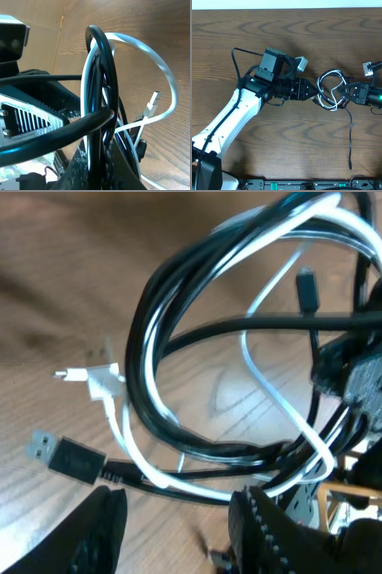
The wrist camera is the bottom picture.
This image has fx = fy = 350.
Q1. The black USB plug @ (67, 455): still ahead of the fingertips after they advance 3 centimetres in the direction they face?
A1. yes

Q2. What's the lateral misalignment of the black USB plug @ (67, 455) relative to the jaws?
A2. left by 4.5 centimetres

